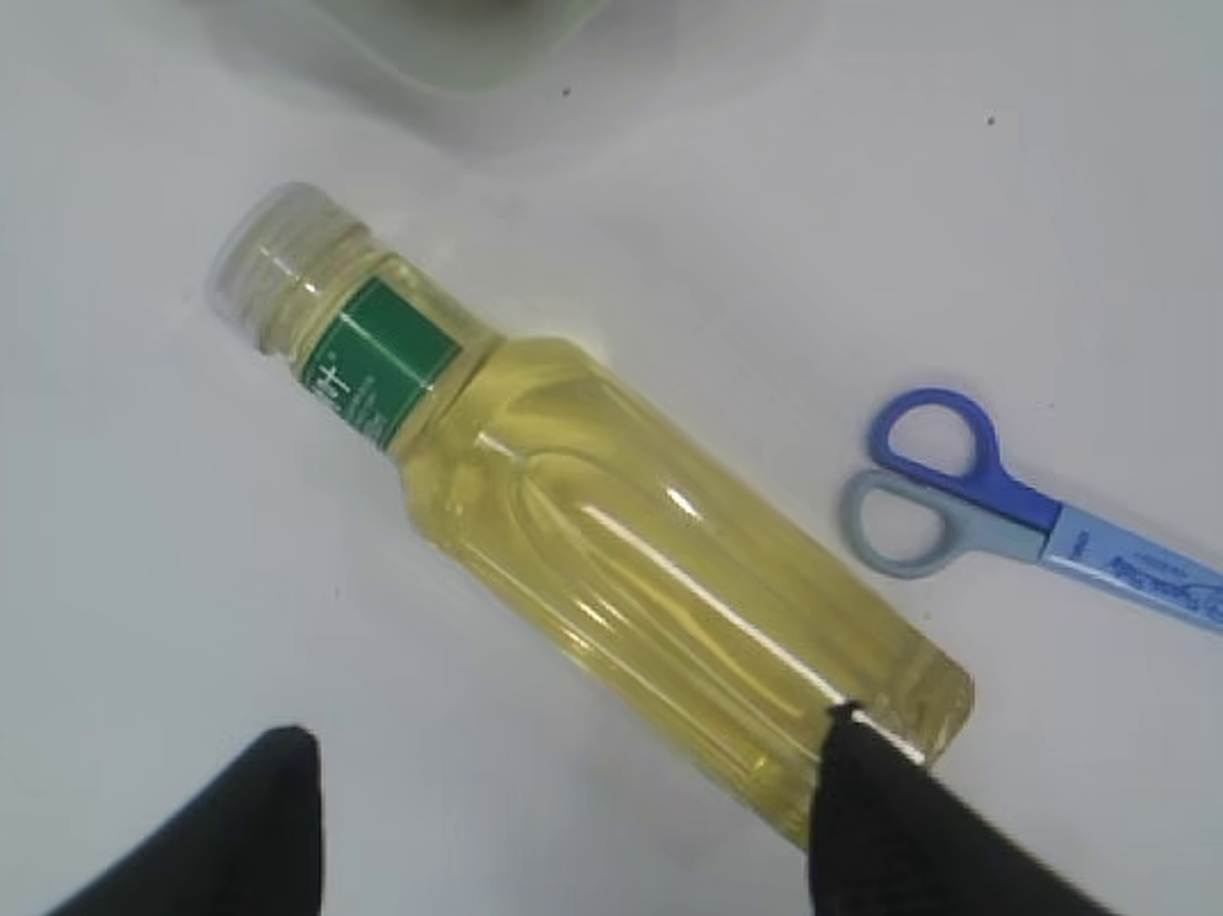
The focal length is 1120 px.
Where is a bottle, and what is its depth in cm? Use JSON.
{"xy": [622, 541], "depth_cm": 25.6}
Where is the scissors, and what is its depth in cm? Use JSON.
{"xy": [991, 513], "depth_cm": 30.8}
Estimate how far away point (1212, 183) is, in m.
0.308
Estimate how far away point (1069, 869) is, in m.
0.322
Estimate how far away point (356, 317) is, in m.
0.260
